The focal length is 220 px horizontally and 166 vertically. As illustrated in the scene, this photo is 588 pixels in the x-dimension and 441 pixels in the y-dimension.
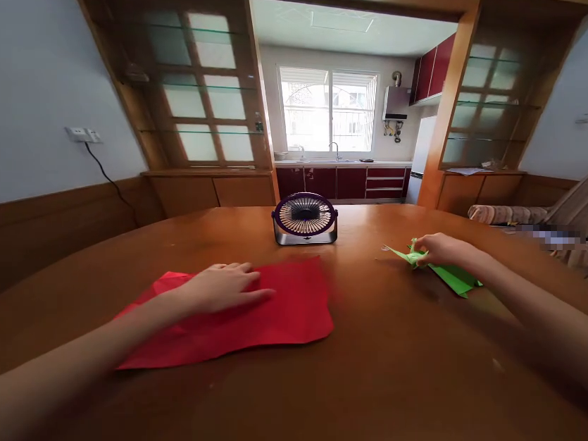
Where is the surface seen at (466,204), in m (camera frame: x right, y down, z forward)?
(1.506, -0.195, 1.688)

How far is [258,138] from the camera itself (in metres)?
1.911

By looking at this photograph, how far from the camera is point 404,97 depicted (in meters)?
2.993

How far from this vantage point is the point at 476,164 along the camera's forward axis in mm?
1848

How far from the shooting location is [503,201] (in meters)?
1.636

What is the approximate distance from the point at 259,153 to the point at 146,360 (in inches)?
75.03

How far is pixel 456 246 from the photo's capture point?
29.8 centimetres

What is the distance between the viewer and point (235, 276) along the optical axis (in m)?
0.355

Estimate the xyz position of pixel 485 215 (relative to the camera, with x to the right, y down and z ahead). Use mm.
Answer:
(1337, -53, 1324)

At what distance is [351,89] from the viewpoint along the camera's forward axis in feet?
13.316

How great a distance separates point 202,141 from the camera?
6.919ft

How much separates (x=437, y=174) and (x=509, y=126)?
93.1 cm

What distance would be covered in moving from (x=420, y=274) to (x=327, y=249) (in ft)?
0.765

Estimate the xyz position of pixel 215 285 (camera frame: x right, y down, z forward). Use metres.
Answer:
(-0.099, 0.114, 0.327)

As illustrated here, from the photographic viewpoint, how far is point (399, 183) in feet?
10.345
